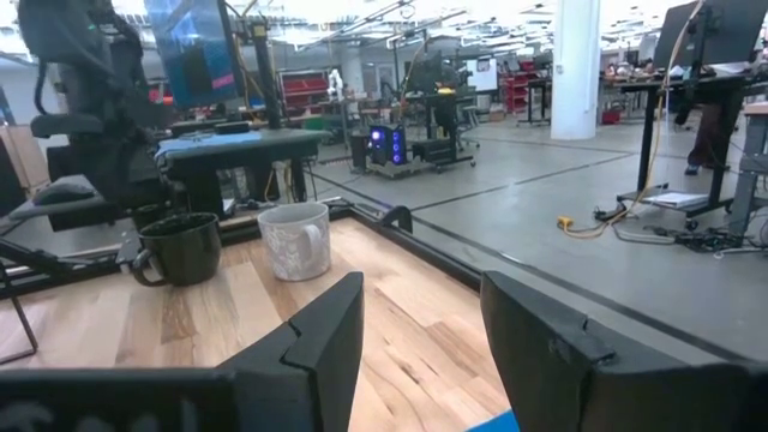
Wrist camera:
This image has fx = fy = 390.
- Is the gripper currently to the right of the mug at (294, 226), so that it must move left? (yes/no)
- Yes.
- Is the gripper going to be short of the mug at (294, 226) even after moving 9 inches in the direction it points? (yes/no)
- Yes.
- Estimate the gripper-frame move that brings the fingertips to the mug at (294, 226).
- 5.3 inches left; 5.6 inches down; 15.6 inches forward.
